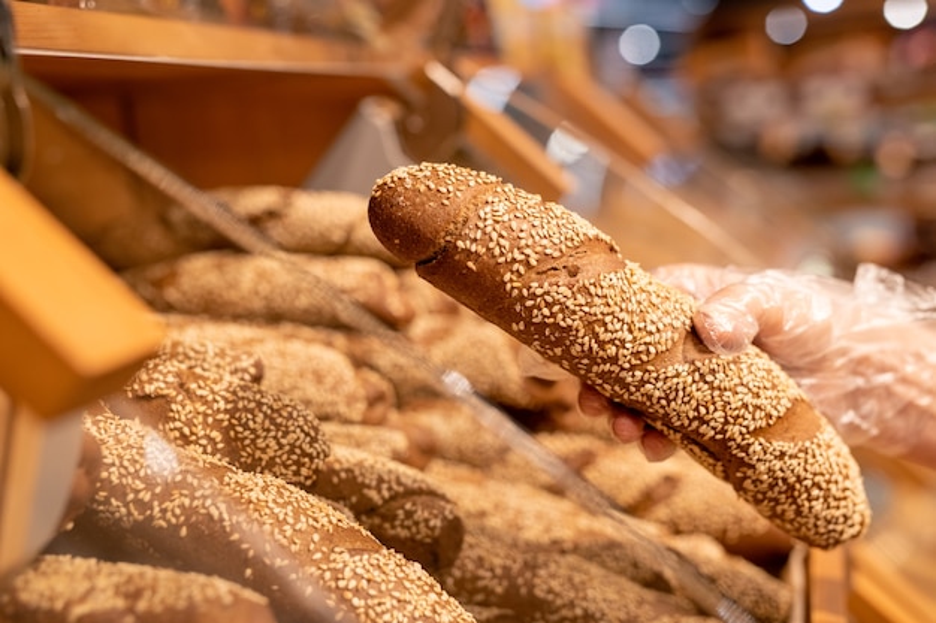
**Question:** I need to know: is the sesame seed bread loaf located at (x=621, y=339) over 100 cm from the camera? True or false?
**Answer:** False.

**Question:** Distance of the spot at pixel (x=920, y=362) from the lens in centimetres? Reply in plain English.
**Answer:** Around 64.6 cm.

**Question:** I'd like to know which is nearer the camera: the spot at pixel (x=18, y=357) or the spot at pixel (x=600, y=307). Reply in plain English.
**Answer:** The spot at pixel (x=18, y=357).

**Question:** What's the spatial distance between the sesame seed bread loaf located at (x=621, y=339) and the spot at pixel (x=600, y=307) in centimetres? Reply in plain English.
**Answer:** My estimate is 1.5 cm.

